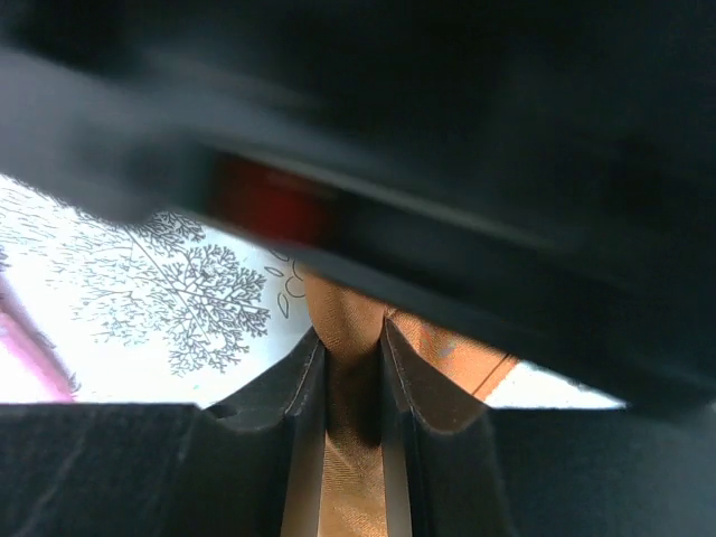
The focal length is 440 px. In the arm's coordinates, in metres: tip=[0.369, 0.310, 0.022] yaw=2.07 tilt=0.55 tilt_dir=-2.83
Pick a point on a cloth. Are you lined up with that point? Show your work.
Cloth: at (347, 319)
Spot straight below the gripper: (354, 330)
Offset right in the picture ≈ -0.004 m
Offset up in the picture ≈ 0.009 m
Picture right, in the arm's axes = (cos(yaw), sin(yaw)) = (cos(2.07), sin(2.07)) = (-0.479, 0.878)
Picture up, in the arm's axes = (-sin(yaw), cos(yaw)) = (-0.878, -0.479)
Move = offset right × picture right + offset up × picture up = -0.004 × (-0.479, 0.878) + 0.009 × (-0.878, -0.479) = (-0.006, -0.008) m
New position = tip + move = (0.369, 0.310) + (-0.006, -0.008) = (0.363, 0.302) m
Length of the move = √((-0.006)² + (-0.008)²) = 0.010 m
Lined up (within 0.02 m)? 0.010 < 0.02, so yes
